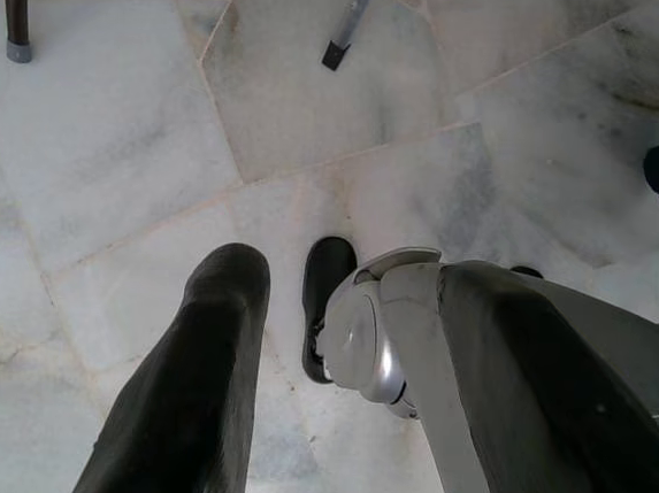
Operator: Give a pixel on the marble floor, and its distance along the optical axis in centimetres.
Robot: column 122, row 125, 60.6 centimeters
